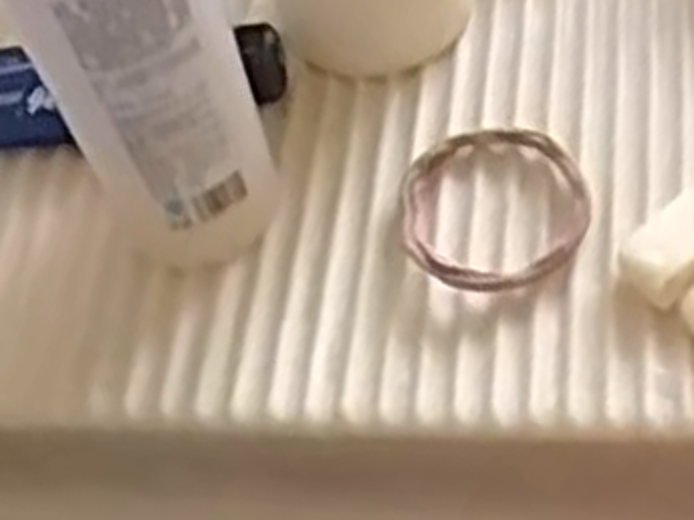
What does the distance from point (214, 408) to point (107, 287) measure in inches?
2.23

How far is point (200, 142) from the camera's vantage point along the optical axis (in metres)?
0.414

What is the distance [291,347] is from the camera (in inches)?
17.12

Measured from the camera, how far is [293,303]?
443 millimetres

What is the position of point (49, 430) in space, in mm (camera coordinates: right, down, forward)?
(-85, 49, 442)

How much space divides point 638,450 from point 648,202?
0.079 m

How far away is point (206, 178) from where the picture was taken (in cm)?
42.7

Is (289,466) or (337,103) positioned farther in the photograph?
(337,103)

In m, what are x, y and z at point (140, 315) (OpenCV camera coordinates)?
(-0.061, 0.016, 0.453)

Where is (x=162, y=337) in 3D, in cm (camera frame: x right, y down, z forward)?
(-5.4, 2.3, 44.6)

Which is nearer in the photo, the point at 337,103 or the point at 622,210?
the point at 622,210

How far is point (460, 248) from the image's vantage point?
44.5 cm

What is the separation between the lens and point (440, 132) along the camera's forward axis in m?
0.471

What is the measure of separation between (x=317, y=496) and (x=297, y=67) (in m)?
0.146

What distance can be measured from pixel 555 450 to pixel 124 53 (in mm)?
158

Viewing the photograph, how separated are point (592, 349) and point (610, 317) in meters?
0.012

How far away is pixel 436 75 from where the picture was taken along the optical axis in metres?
0.487

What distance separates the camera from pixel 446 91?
48.1 centimetres

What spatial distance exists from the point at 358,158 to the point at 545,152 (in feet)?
0.197

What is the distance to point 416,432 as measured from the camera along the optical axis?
41.9 centimetres
